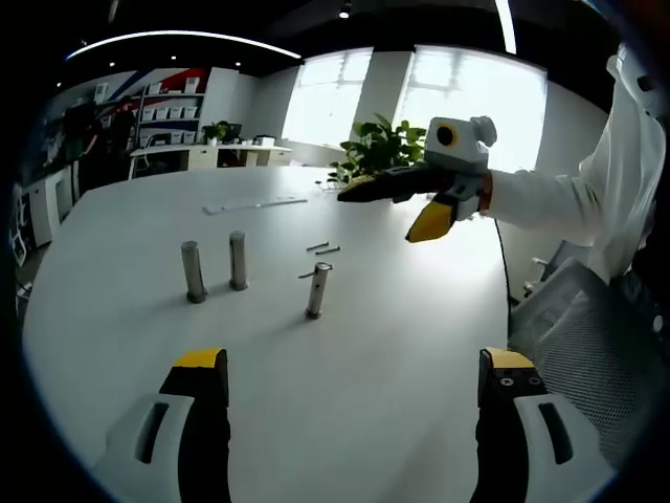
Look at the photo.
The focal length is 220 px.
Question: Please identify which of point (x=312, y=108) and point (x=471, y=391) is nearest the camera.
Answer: point (x=471, y=391)

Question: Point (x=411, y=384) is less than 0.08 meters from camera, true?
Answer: no

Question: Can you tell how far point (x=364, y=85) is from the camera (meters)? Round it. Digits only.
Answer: 2.42

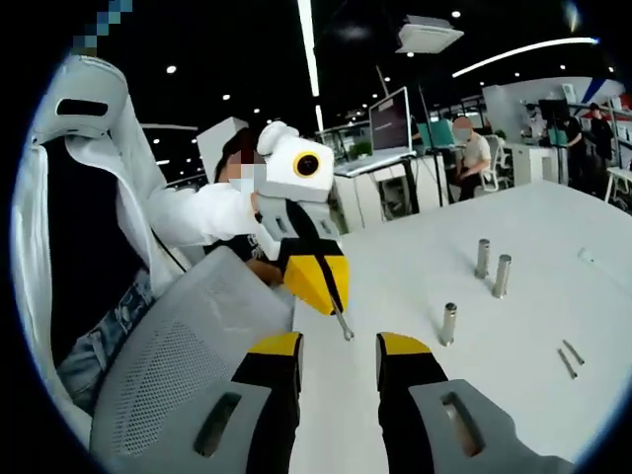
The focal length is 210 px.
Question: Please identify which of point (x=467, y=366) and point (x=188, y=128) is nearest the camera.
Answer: point (x=467, y=366)

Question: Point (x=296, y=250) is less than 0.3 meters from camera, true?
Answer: yes

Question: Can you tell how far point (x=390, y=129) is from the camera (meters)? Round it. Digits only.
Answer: 0.70

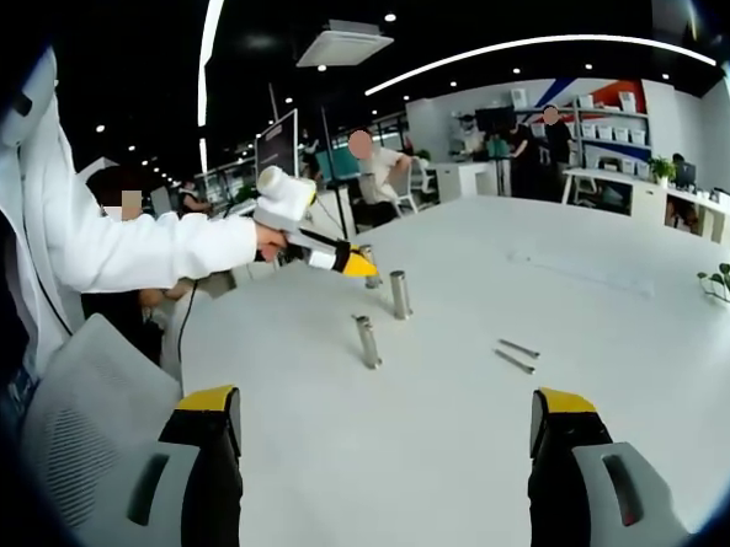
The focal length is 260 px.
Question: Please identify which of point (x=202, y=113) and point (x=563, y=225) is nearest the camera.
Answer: point (x=563, y=225)

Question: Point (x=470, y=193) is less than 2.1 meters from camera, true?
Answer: no

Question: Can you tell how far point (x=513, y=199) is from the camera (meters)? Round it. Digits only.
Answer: 0.90

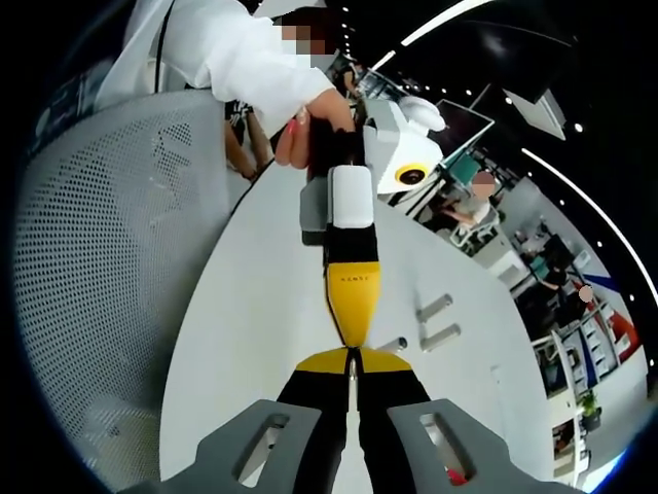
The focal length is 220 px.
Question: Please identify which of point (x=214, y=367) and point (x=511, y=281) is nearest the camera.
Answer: point (x=214, y=367)

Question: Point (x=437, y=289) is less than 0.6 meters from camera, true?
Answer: yes

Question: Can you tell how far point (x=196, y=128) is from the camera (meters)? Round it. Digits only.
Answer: 0.16

